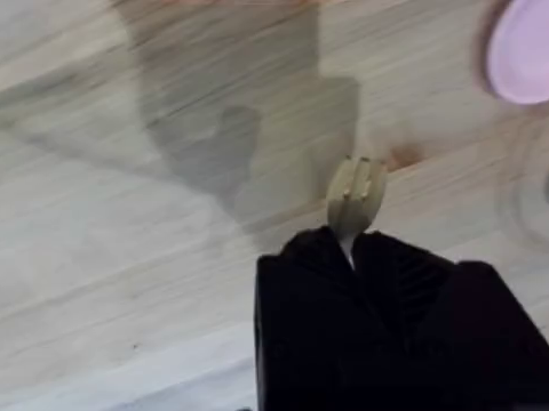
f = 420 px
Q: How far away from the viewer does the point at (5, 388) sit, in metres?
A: About 0.328 metres from the camera.
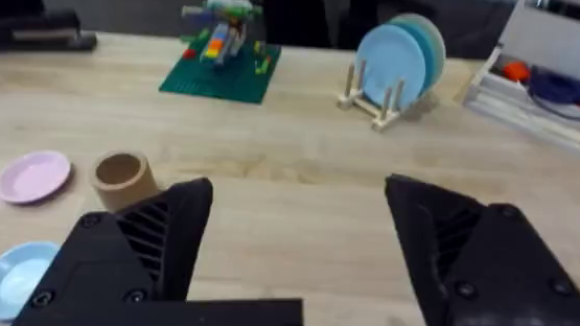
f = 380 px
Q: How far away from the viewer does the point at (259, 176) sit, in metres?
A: About 0.475 metres from the camera.
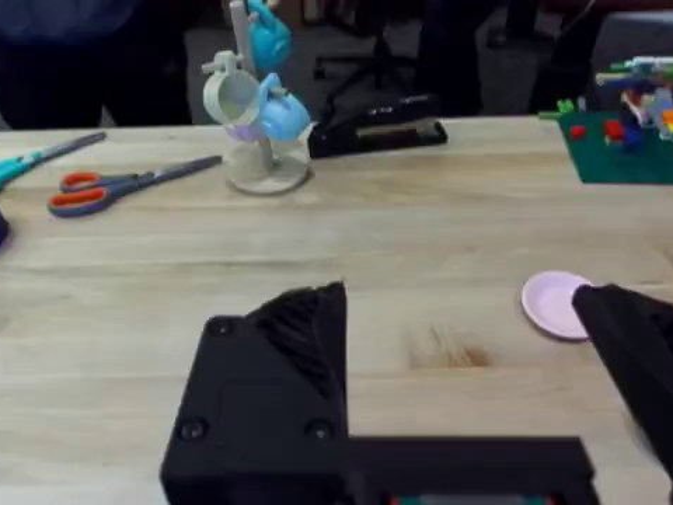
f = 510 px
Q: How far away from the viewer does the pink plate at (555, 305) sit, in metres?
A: About 0.480 metres from the camera.
